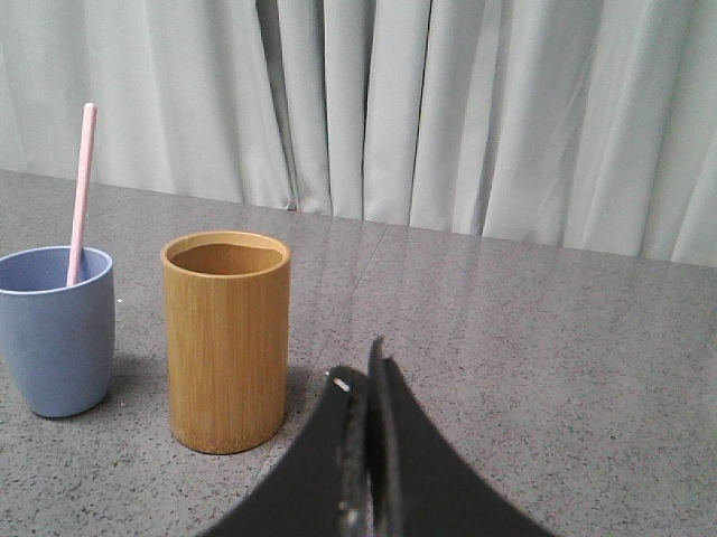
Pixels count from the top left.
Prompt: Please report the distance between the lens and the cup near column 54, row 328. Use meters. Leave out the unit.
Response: 0.35

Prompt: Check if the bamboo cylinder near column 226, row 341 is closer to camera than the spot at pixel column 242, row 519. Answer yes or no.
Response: No

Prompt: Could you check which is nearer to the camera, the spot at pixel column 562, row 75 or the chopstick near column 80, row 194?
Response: chopstick near column 80, row 194

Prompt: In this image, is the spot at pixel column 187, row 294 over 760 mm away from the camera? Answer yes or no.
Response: No

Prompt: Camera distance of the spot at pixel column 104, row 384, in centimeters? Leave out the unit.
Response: 41

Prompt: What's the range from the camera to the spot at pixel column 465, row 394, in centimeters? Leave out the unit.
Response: 45

